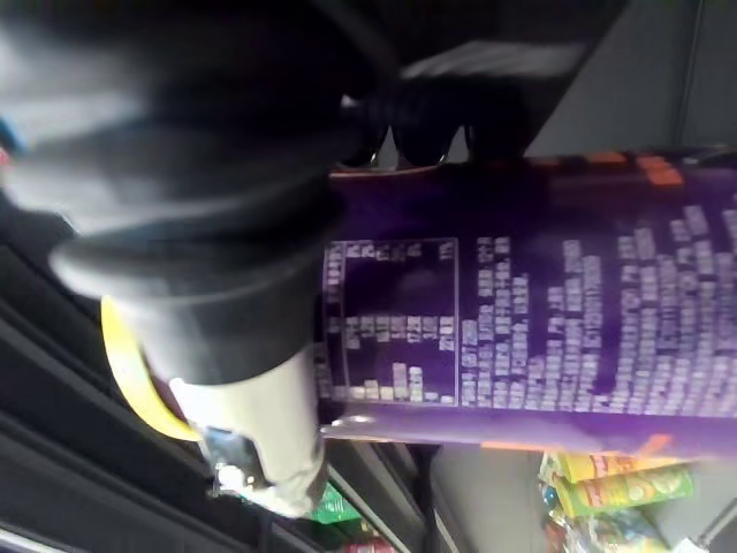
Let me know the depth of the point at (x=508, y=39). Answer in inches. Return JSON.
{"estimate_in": 2.2}
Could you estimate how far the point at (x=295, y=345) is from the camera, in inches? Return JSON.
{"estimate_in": 2.6}
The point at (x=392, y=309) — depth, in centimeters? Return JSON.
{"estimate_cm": 7.7}
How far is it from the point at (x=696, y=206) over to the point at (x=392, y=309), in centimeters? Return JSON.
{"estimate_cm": 6.5}
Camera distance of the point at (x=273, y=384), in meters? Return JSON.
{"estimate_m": 0.066}
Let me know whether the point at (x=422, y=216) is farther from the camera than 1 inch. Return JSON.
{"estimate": true}
